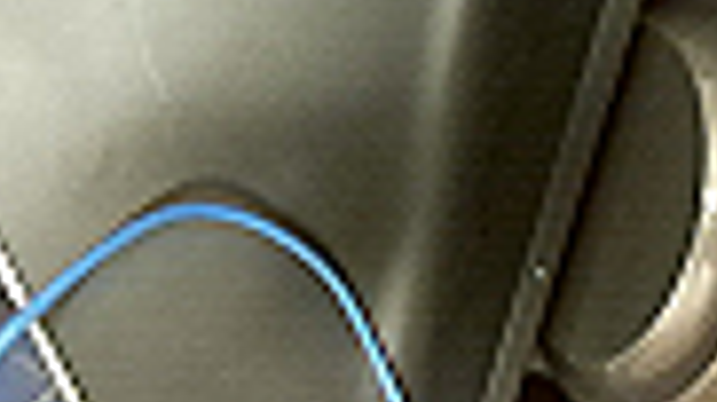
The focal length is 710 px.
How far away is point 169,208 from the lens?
21.4cm

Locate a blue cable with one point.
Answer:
(263, 232)

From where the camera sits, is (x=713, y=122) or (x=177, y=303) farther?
(x=177, y=303)

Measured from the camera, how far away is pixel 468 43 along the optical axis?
8.71 inches

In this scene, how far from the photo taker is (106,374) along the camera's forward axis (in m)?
0.219

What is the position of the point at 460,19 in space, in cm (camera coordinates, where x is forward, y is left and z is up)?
(22.0, -3.3, 5.8)

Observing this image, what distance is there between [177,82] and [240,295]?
0.068m

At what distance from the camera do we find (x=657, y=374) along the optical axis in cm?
18.1

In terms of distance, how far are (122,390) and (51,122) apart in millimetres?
82

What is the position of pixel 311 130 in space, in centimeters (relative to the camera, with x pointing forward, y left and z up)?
(22.2, 1.4, 2.2)

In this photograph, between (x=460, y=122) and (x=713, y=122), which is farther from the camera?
(x=460, y=122)

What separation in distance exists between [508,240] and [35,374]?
0.458 m

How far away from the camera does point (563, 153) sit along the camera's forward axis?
0.667ft

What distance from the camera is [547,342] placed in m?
0.221

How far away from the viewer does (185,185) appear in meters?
0.217

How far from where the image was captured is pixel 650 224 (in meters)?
0.184
